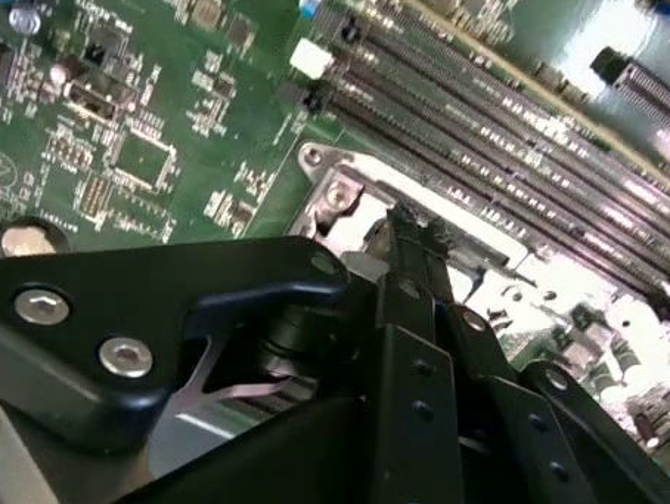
How far is pixel <399, 182> from me, looking through this camera?
a. 4.1cm
b. 18.2cm
c. 11.1cm
d. 6.8cm
-> b
Any idea how far pixel <411, 457> is from pixel <312, 147>?
a. 12.4cm
b. 6.3cm
-> a
Quick sanity check: pixel <130, 442> more than 18cm out from the camera?
a. Yes
b. No
-> b
